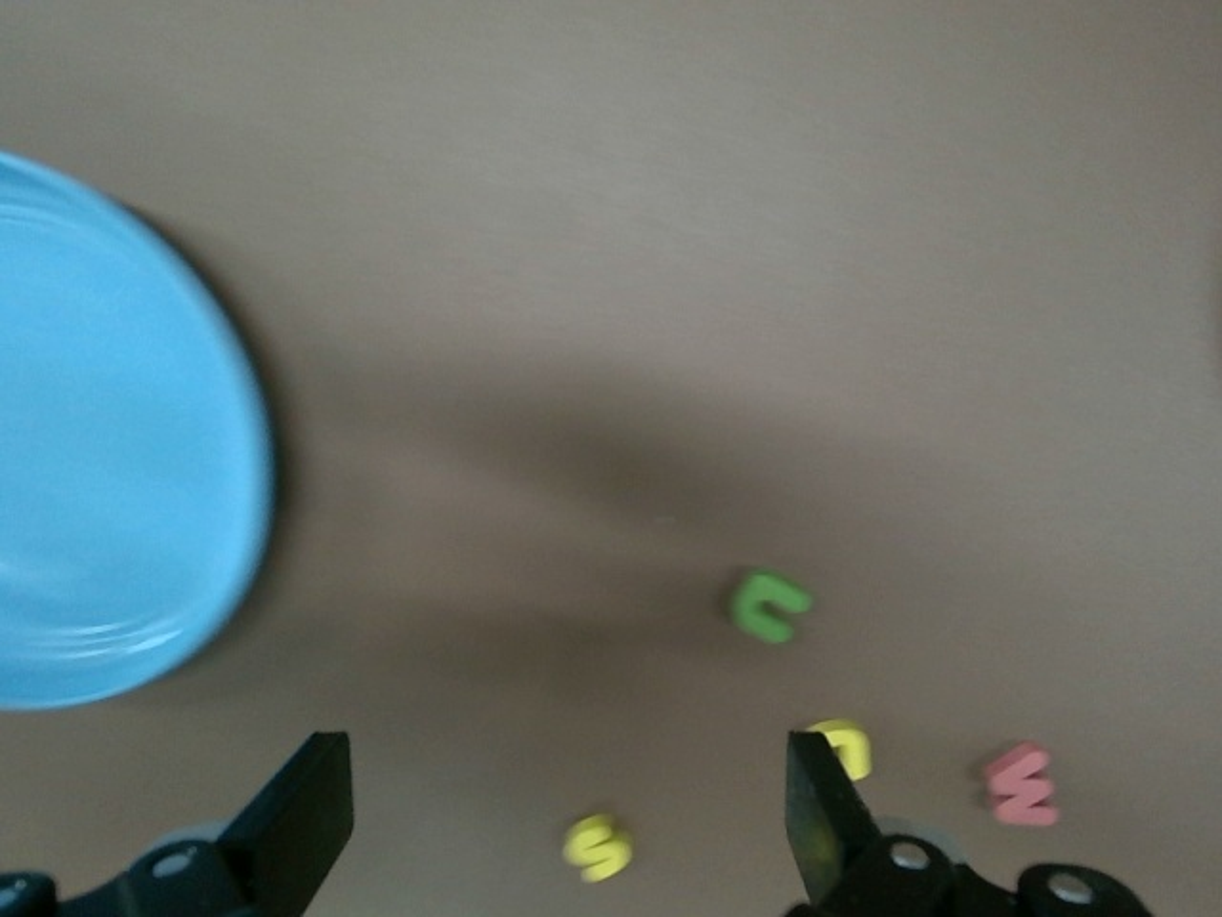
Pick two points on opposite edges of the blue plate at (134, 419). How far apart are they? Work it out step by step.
Physical size ≈ 16.7 cm
Opposite edges: (136, 220), (136, 684)
Size in pixels = 684 - 220 = 464 px
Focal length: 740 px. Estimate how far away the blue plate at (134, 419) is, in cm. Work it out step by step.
Distance from the camera = focal length * physical size / size in pixels = 740 * 16.7 / 464 = 26.6 cm
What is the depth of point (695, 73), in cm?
24.8
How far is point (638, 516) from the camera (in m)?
0.284
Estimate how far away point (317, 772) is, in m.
0.134
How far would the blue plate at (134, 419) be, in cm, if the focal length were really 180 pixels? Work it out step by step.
Distance from the camera = focal length * physical size / size in pixels = 180 * 16.7 / 464 = 6.5 cm
